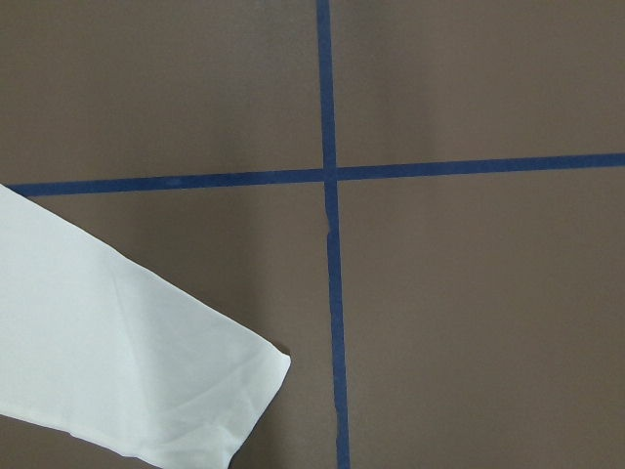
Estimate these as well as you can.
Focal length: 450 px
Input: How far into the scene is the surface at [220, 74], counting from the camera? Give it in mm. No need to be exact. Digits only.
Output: 346
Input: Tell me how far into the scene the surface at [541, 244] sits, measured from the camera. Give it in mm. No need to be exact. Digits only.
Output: 349
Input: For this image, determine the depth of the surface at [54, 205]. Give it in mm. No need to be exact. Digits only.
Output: 349
